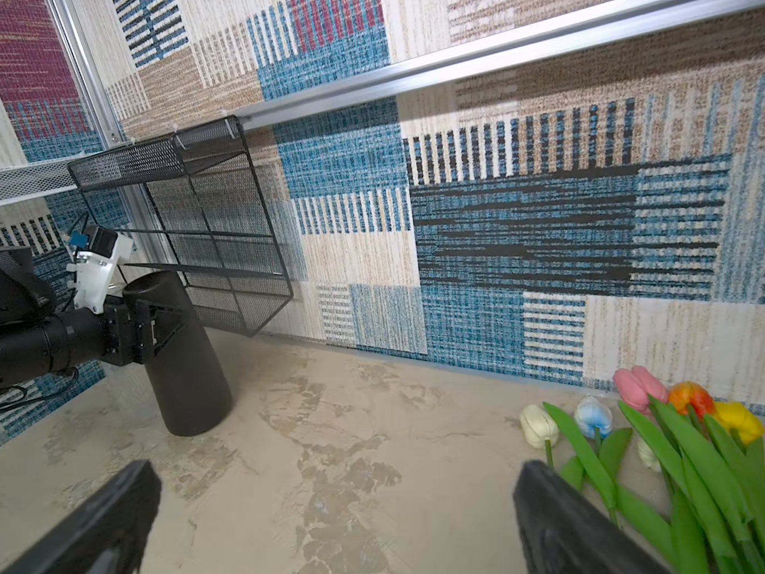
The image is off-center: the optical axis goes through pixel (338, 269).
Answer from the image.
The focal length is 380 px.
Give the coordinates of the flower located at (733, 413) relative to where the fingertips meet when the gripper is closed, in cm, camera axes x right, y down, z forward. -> (35.7, 6.9, 24.2)
